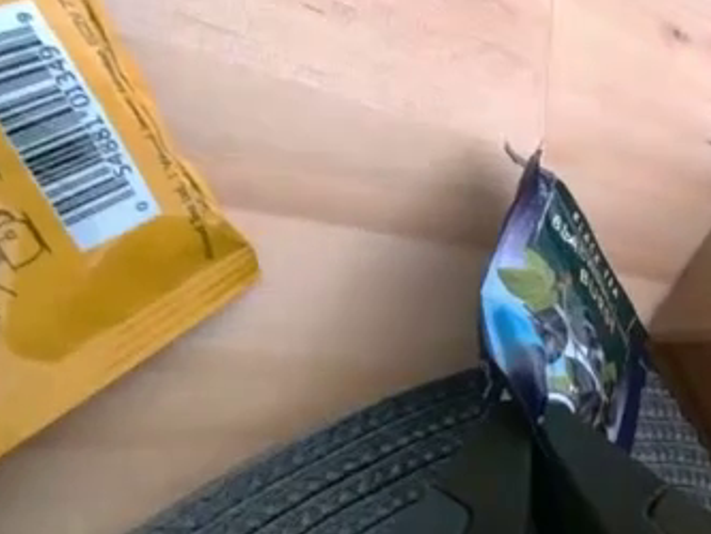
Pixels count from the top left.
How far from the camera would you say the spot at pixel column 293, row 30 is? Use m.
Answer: About 0.126 m
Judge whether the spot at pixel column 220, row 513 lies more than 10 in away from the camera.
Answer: Nope
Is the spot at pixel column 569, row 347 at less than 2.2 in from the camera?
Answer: Nope
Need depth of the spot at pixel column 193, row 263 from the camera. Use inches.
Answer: About 4.3 in
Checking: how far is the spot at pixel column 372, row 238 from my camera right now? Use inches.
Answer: About 5.1 in
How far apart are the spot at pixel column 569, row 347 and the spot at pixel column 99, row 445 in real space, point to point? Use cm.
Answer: About 7.6 cm
